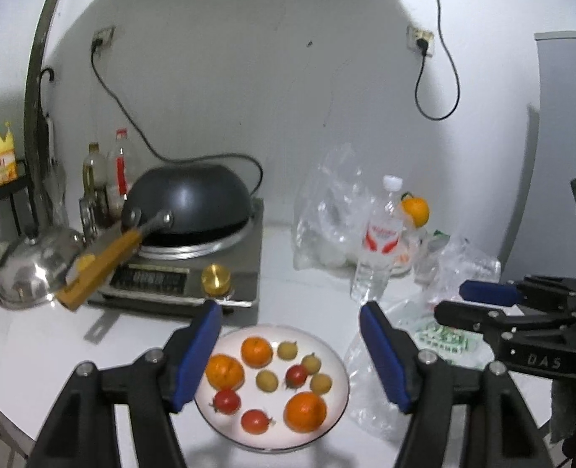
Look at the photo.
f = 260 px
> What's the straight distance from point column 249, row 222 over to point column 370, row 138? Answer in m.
0.426 m
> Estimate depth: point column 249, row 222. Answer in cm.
51.4 cm
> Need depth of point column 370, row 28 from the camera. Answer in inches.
20.9 in
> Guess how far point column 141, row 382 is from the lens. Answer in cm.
6.0 cm
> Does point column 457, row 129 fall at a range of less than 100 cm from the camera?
Yes
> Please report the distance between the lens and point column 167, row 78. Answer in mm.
579 mm
